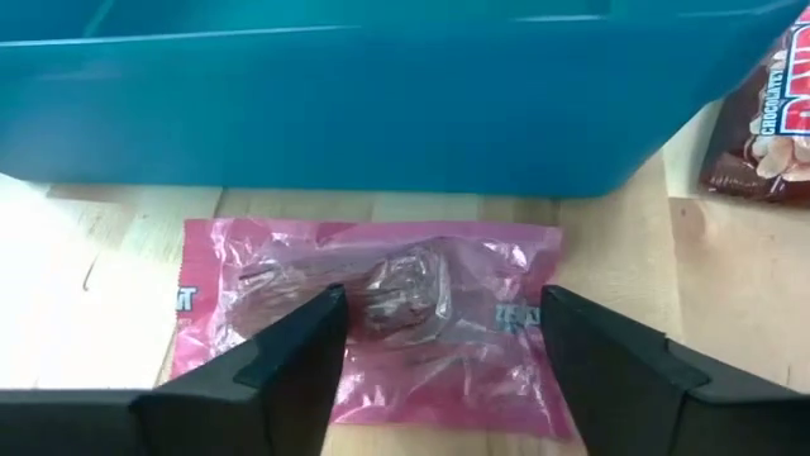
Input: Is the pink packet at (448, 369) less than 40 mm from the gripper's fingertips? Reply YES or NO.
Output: YES
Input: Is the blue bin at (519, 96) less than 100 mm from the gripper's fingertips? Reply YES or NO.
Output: YES
